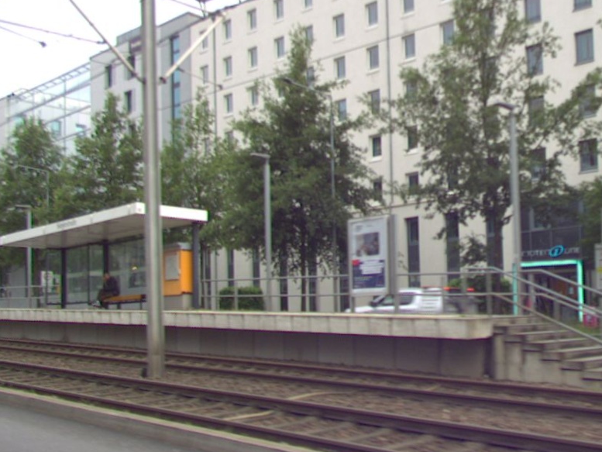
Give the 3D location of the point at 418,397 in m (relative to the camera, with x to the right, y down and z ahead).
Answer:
(1.71, 2.42, 11.00)

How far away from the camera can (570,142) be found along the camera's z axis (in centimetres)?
3057

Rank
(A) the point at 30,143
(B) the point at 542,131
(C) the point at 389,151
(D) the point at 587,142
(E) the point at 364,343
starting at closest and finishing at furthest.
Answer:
(E) the point at 364,343 < (B) the point at 542,131 < (D) the point at 587,142 < (C) the point at 389,151 < (A) the point at 30,143

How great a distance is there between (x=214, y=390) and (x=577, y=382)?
5977 millimetres

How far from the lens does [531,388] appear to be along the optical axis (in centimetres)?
1243

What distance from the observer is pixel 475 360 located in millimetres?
13844

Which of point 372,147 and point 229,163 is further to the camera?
point 372,147

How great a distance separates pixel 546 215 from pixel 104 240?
1742 centimetres

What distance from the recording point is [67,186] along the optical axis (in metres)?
55.3

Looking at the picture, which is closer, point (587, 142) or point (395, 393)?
point (395, 393)

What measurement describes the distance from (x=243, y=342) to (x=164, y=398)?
720cm

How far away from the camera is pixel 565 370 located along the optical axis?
1231 cm

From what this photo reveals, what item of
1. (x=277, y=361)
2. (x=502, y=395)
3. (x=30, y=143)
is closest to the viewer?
(x=502, y=395)

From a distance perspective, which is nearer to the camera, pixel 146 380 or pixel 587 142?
pixel 146 380

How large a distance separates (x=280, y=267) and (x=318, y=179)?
23.4 feet

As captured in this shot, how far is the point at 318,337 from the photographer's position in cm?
1728

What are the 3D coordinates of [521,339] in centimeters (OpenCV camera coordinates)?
(386, 193, 1306)

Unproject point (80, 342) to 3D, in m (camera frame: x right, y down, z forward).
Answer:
(-7.04, 3.71, 26.43)

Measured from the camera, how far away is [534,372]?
42.2 ft

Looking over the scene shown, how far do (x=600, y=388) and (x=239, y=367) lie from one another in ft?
26.3

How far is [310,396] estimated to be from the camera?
11.4m

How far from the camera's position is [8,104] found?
86.4 meters

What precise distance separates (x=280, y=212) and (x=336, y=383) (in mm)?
23289
